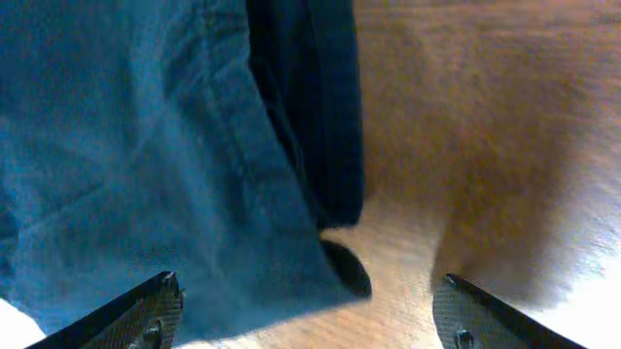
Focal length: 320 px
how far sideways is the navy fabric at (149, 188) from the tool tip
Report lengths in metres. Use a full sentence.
Taken left-right from the claw, the navy fabric at (149, 188) is located 0.065 m left.
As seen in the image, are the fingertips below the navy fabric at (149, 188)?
Yes.
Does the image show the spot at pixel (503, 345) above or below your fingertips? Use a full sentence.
In the image, the spot at pixel (503, 345) is below the fingertips.
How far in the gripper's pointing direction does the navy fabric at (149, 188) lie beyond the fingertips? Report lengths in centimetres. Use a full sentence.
The forward offset of the navy fabric at (149, 188) from the gripper's fingertips along the gripper's axis is 4.3 cm.
